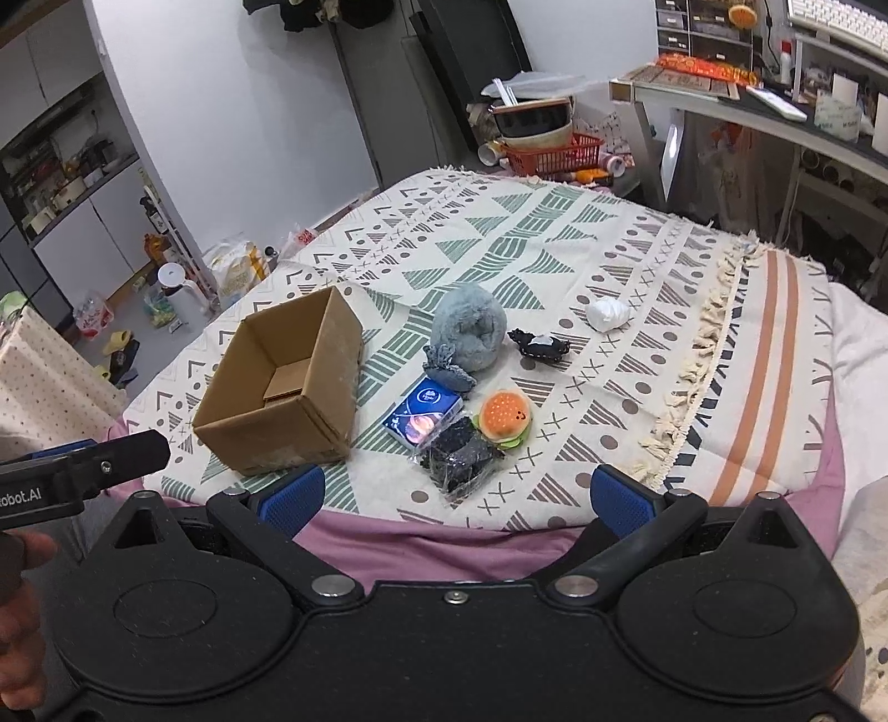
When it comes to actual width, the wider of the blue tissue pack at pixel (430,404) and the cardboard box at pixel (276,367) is the cardboard box.
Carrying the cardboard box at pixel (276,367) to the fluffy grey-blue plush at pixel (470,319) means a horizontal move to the right in the frame.
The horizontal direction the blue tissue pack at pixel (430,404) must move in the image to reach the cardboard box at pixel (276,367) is left.
